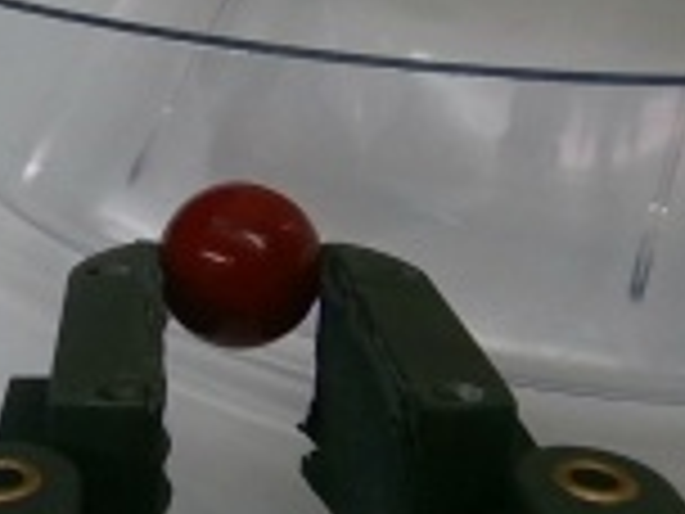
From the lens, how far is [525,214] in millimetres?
159

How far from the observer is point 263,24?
0.625 ft

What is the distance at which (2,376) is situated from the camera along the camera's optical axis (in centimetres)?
15.2

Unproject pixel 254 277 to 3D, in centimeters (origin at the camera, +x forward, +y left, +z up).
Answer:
(9.3, 0.9, -0.2)

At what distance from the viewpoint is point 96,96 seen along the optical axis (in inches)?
7.14

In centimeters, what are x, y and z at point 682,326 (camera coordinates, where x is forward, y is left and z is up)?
(14.7, -4.6, -1.0)

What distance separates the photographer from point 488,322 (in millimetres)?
152

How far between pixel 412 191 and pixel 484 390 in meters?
0.089

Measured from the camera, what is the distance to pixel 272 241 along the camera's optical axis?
94mm

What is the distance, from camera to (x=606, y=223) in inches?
6.20

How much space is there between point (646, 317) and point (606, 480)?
78 millimetres

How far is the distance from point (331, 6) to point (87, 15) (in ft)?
0.159

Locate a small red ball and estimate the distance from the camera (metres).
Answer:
(241,263), 0.093 metres

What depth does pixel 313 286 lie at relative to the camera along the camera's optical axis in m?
0.098
